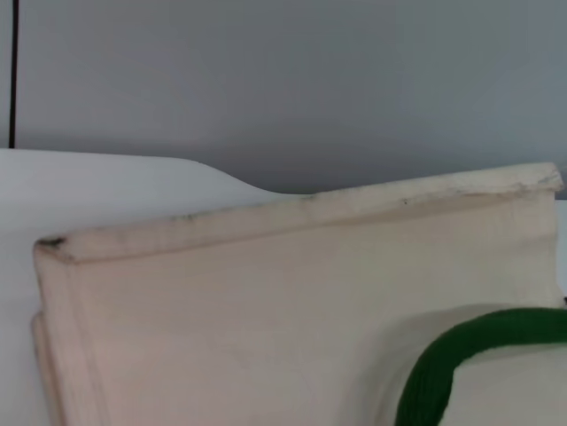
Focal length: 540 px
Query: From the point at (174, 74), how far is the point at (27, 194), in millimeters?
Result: Roughly 97 mm.
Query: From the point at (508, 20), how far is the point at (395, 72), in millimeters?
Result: Roughly 67 mm.
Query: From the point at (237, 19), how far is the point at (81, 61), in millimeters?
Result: Roughly 79 mm.
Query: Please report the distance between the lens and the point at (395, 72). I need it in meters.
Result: Roughly 0.320 m.
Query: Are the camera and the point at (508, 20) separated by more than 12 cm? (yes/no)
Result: Yes.
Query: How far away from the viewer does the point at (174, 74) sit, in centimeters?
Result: Roughly 28.5 cm.
